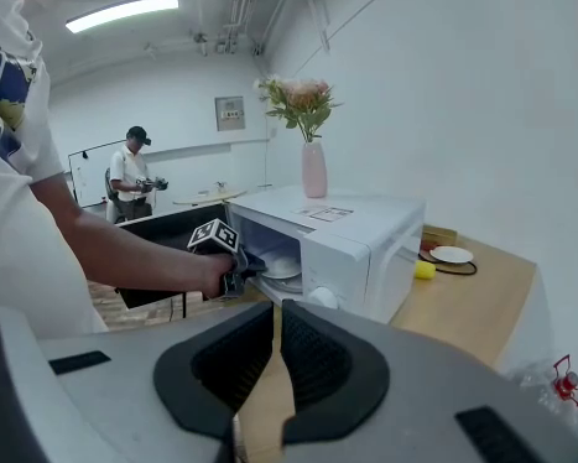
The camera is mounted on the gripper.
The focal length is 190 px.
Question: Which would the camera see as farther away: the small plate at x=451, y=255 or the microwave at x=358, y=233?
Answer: the small plate

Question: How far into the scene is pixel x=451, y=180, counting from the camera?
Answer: 69.6 centimeters

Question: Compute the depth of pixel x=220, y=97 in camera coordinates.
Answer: 232.5 centimeters

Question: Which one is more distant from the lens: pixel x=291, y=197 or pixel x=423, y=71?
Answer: pixel x=423, y=71

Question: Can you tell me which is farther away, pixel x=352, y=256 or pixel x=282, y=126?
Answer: pixel x=282, y=126

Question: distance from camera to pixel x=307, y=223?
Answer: 27.6 centimeters

